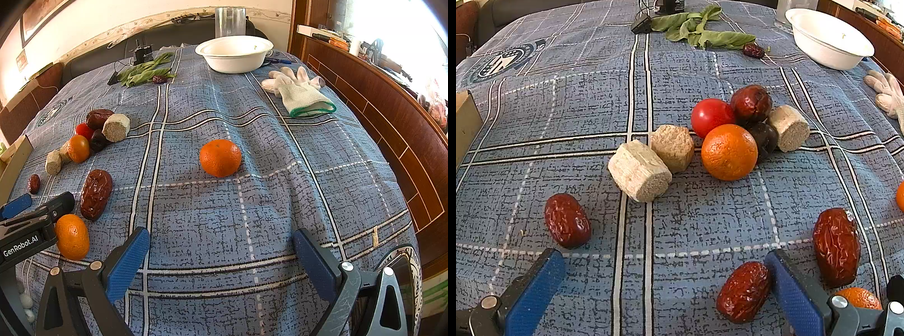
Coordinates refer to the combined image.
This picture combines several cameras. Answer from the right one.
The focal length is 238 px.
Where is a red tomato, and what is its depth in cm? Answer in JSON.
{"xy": [710, 117], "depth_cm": 14.0}
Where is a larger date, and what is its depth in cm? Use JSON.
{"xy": [837, 246], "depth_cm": 9.5}
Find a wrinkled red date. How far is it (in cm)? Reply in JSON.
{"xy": [744, 290], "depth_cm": 8.7}
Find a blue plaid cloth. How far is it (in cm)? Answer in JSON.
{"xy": [635, 94], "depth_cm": 18.3}
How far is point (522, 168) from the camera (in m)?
0.148
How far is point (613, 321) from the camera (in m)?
0.094
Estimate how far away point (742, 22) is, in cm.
34.3
